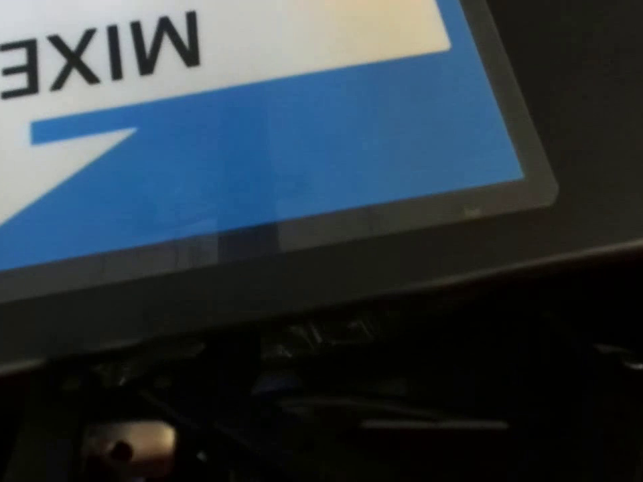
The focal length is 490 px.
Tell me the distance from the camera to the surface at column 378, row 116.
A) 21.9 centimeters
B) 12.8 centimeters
B) 12.8 centimeters
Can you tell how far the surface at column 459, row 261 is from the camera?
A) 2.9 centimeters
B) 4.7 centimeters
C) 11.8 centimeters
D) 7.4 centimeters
C) 11.8 centimeters
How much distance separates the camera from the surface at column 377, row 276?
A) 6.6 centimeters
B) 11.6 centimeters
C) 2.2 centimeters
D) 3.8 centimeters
B) 11.6 centimeters
